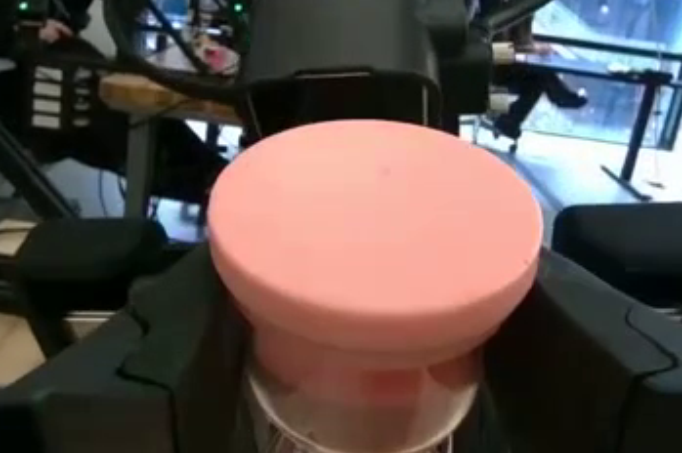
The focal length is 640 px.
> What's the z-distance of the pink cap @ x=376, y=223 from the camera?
7.8 cm.
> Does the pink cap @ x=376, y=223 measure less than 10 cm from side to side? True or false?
True.
